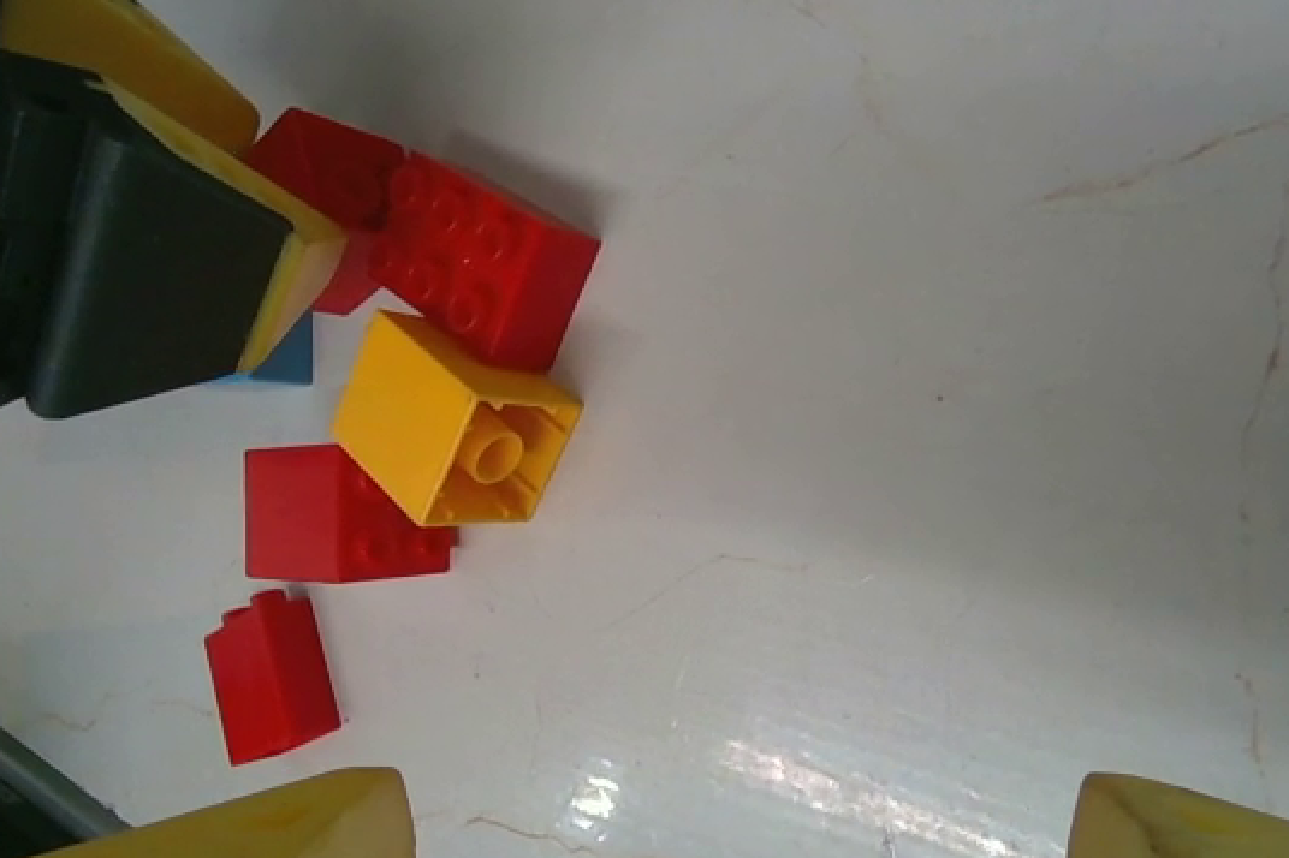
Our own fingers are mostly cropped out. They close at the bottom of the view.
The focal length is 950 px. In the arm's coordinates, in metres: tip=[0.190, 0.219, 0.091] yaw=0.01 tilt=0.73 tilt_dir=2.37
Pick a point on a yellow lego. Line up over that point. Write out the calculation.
Yellow lego: at (462, 438)
Where the gripper would land: (992, 689)
Error right in the image ≈ -0.098 m
Error up in the image ≈ 0.044 m
Image right, in the arm's axes = (cos(yaw), sin(yaw)) = (cos(0.01), sin(0.01)) = (1.000, 0.010)
Image up, in the arm's axes = (-sin(yaw), cos(yaw)) = (-0.010, 1.000)
Move = error right · image right + error up · image up = -0.098 · (1.000, 0.010) + 0.044 · (-0.010, 1.000) = (-0.098, 0.043) m
Target = tip + move = (0.190, 0.219) + (-0.098, 0.043) = (0.092, 0.262) m
Distance to move = √((-0.098)² + 0.043²) = 0.107 m
Lined up before moving (within 0.02 m)? 0.107 ≥ 0.02, so no
